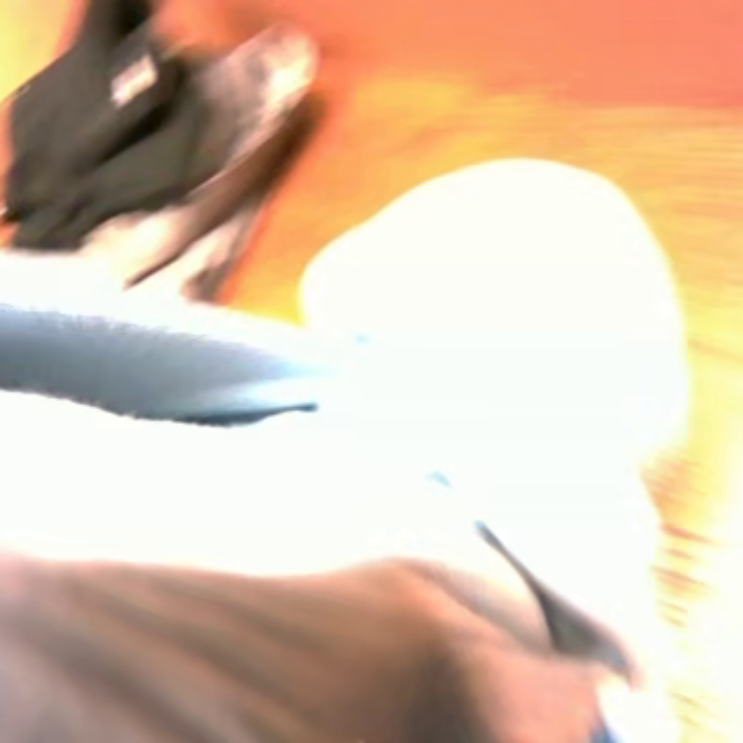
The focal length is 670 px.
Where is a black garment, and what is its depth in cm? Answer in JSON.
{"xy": [112, 110], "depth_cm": 53.4}
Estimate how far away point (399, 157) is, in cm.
55.7
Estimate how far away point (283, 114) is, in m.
0.571
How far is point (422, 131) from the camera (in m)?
0.558
